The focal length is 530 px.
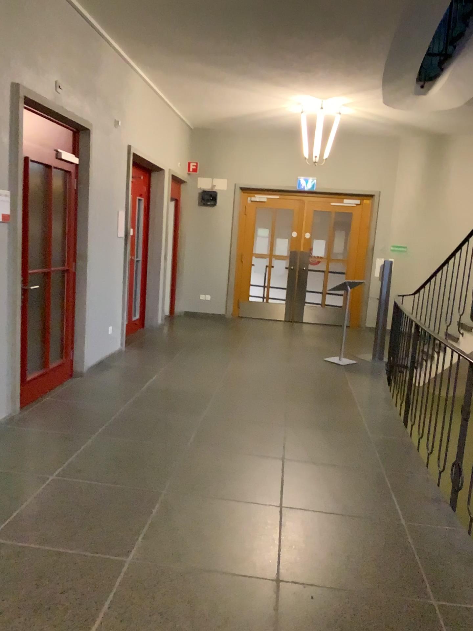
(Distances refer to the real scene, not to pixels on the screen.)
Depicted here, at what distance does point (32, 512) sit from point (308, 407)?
8.79 feet

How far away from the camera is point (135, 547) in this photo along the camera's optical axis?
250 cm

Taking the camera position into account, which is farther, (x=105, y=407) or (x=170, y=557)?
(x=105, y=407)

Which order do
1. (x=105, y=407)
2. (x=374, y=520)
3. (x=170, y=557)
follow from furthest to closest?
(x=105, y=407)
(x=374, y=520)
(x=170, y=557)

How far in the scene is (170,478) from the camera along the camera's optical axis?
3227 mm

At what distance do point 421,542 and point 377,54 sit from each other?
4186 millimetres

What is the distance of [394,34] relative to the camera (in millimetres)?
4523

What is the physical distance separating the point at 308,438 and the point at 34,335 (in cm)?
236

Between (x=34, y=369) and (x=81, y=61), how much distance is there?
9.14 feet

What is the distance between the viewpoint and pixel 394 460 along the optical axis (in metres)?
3.75

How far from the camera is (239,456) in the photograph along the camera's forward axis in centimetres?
363

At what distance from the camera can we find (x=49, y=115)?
432 centimetres

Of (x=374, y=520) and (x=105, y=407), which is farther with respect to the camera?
(x=105, y=407)

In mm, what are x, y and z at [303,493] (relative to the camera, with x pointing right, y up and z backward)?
(405, -1107, -3170)

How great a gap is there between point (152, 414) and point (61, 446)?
2.93ft

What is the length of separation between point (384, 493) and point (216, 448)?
1.16 metres

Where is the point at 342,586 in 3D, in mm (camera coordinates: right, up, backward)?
(475, -1236, -2348)

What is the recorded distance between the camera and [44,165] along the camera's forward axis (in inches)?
169

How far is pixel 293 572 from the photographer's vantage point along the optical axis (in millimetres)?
2420

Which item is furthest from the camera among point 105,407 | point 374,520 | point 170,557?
point 105,407

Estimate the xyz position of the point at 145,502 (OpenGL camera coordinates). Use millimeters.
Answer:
(-496, -1069, -2906)

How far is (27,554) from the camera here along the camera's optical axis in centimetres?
239
